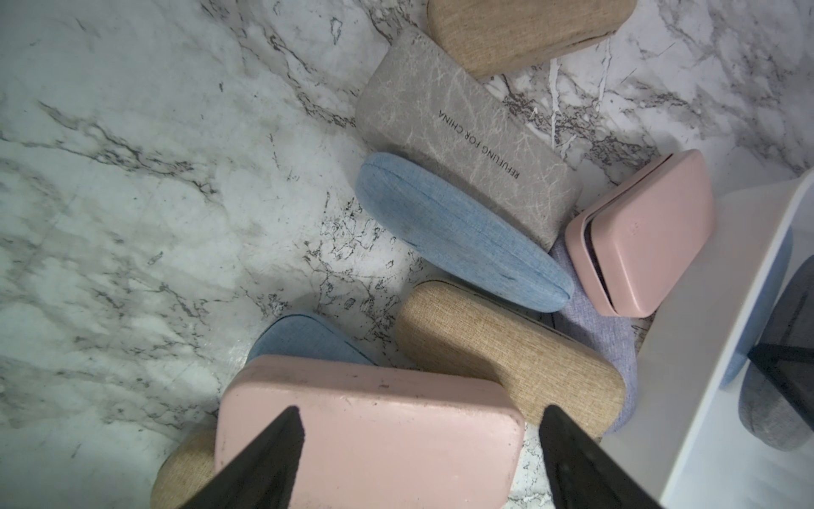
Q1. In the wrist view, how should the gripper be shifted to sit in line with the pink case at 637,237? Use millimetres. A rough figure will do.
A1. right 138 millimetres, up 19 millimetres

Q2. What's the approach-axis offset to the pink case at 637,237 from the fingertips? Use millimetres. A rough figure will do.
A2. 101 millimetres

Q3. What move do the gripper fingers need, in their own frame, to reach the grey case at 430,117? Use millimetres. A rough figure will do.
A3. right 10 millimetres, up 81 millimetres, forward 135 millimetres

